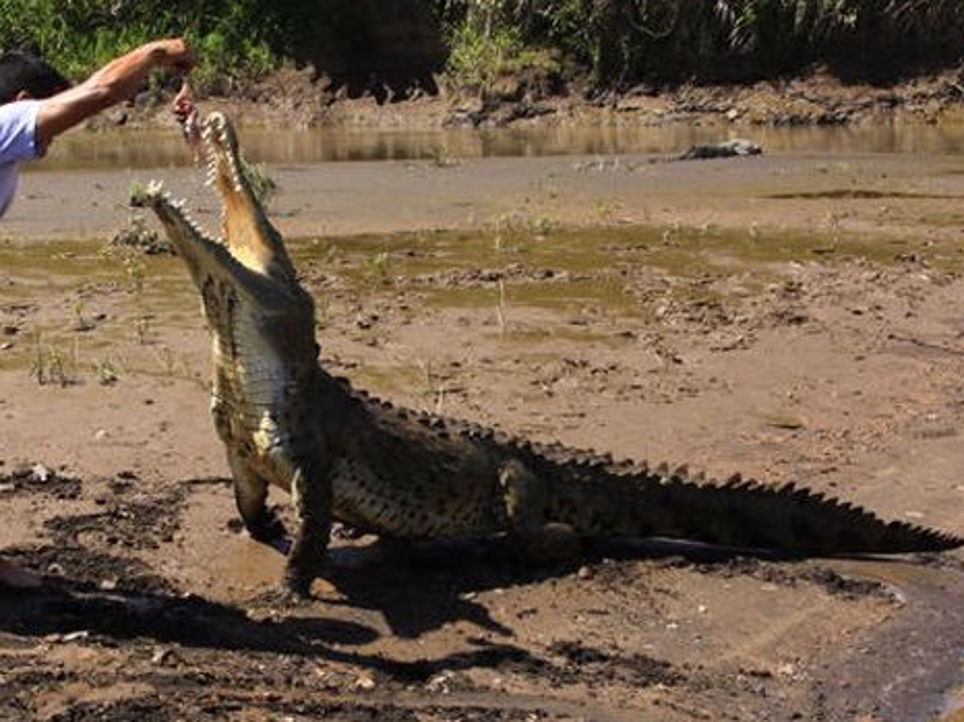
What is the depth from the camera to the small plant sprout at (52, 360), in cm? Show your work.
Edge pixels: (42, 332), (42, 385)
True size parallel to the image plane ≈ 22.5 cm
Size in the image = 385 − 332 = 53 px
Focal length ≈ 1750 px
Distance = focal length × true size ÷ size in the image = 1750 × 22.5 ÷ 53 = 742.9 cm
